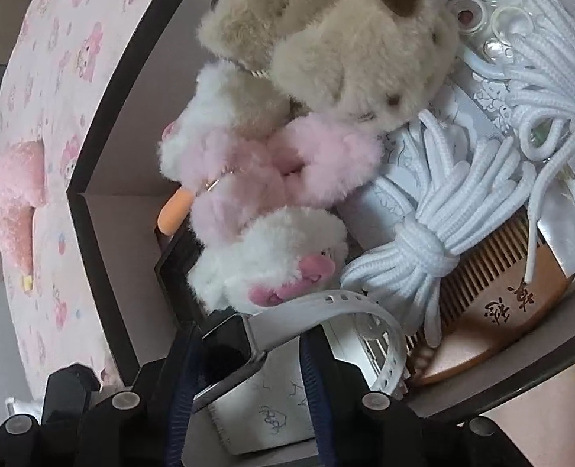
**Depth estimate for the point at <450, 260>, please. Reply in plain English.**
Somewhere near 12.4 cm.

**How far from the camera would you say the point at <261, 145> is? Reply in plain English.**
Maybe 14.7 cm.

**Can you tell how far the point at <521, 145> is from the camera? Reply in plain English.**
Estimated at 9.9 cm.

